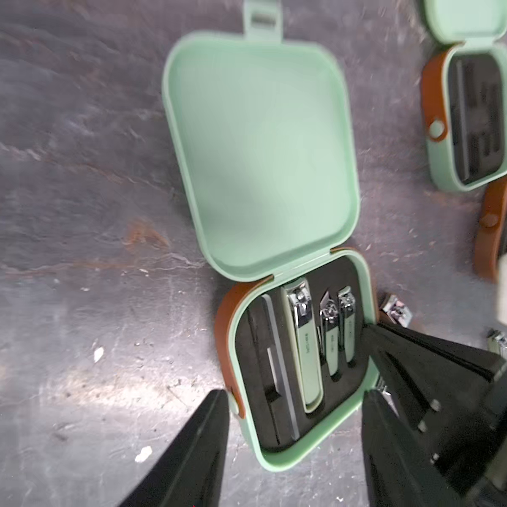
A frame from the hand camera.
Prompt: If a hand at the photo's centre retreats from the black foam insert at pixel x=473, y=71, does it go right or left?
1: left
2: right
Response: 1

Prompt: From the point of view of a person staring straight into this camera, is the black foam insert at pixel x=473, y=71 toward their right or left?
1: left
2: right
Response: 1

